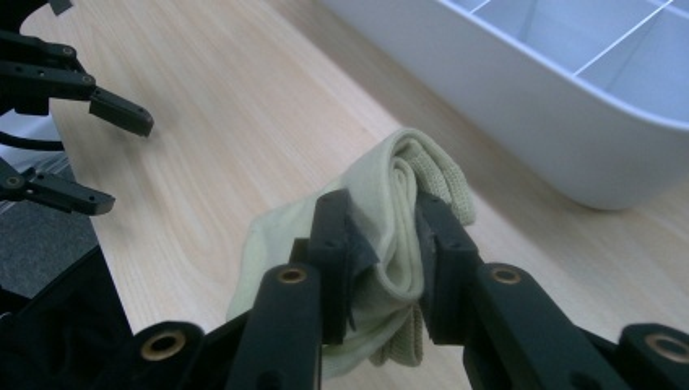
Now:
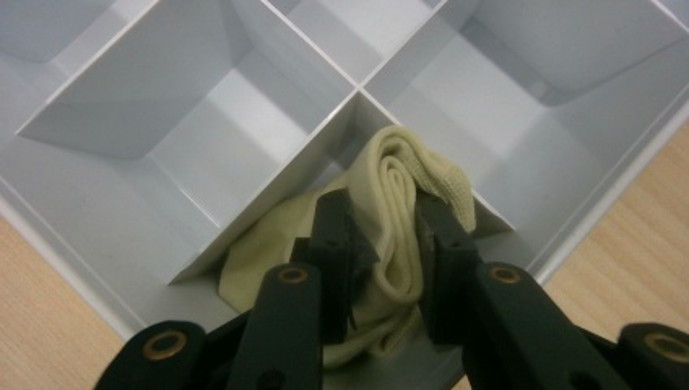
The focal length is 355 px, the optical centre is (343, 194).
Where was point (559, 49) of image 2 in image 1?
out of view
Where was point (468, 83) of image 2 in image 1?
out of view
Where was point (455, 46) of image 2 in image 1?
out of view
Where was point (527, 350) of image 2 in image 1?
on the gripper
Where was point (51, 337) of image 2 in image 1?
hidden
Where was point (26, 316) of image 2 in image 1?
hidden
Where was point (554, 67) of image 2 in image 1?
out of view
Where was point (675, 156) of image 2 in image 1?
out of view
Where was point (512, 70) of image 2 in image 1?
out of view
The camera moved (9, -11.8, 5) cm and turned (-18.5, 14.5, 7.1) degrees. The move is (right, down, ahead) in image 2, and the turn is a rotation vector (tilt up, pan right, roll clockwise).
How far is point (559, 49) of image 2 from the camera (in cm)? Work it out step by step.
In image 1: out of view, so can't triangulate
Depth ≈ 13.8 cm
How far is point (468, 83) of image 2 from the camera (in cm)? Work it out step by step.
In image 1: out of view, so can't triangulate
Depth ≈ 15.9 cm
